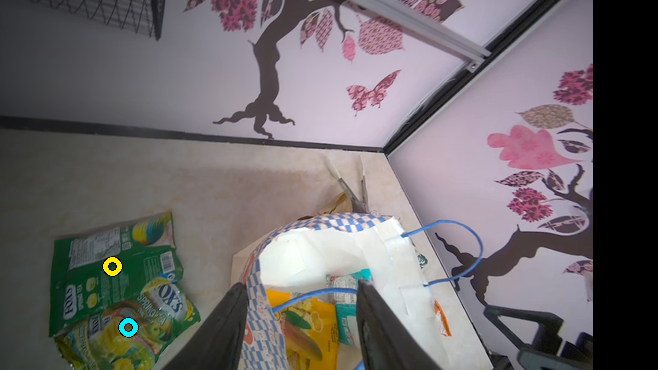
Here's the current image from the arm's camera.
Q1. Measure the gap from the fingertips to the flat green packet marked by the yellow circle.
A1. Approximately 41.6 centimeters.

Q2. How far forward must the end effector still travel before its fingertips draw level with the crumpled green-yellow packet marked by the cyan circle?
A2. Approximately 12.9 centimeters.

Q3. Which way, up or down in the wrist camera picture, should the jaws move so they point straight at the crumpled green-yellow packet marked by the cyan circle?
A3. Shift down, then it points at the crumpled green-yellow packet marked by the cyan circle.

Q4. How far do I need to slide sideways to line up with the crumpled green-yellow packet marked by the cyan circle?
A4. Probably 26.1 centimeters to the left.

